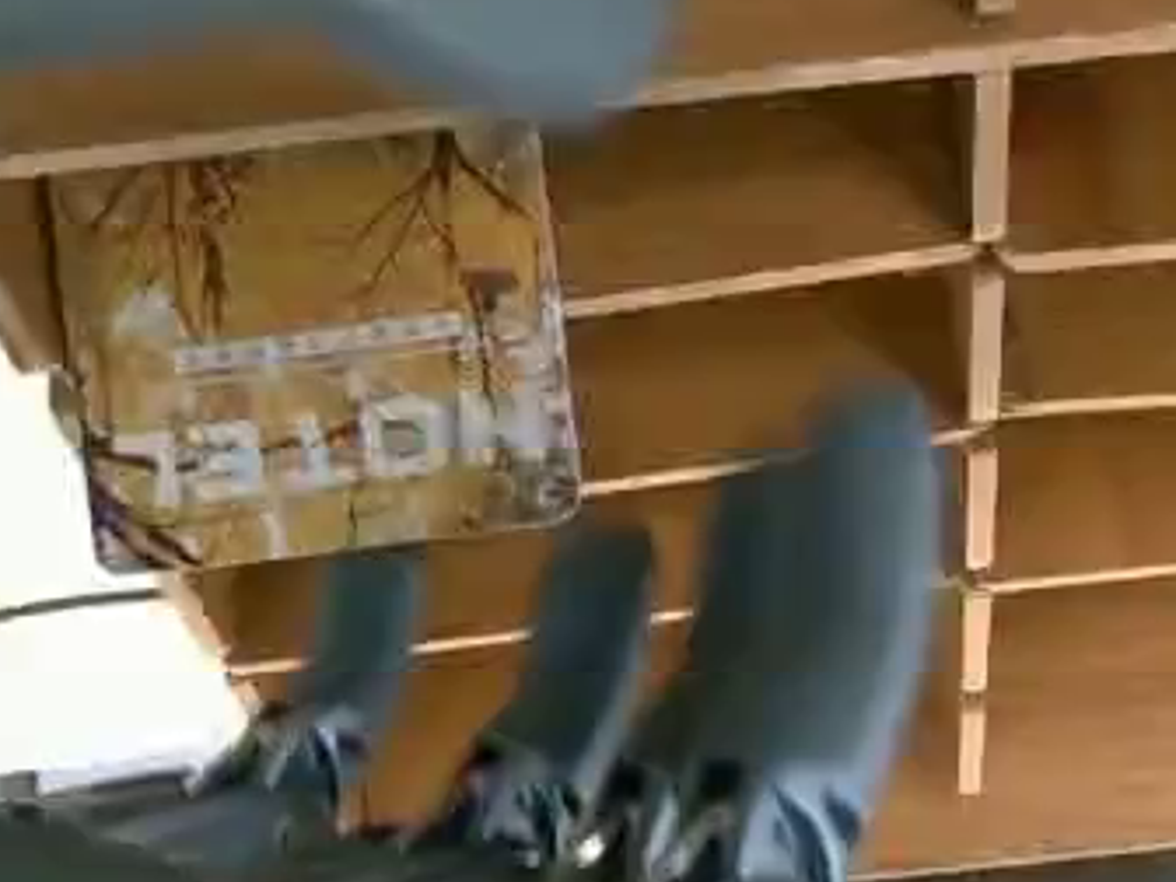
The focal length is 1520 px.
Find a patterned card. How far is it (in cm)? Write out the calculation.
Location: (313, 306)
Edges: (67, 380), (560, 320)
Apparent size = sqrt((560 - 67)^2 + (380 - 320)^2) = 497 px
Actual size: about 5.2 cm
Distance from the camera = focal length * actual size / apparent size = 1520 * 5.2 / 497 = 15.9 cm
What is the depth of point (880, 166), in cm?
17.2
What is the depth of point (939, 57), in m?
0.15
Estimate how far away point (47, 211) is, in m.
0.16
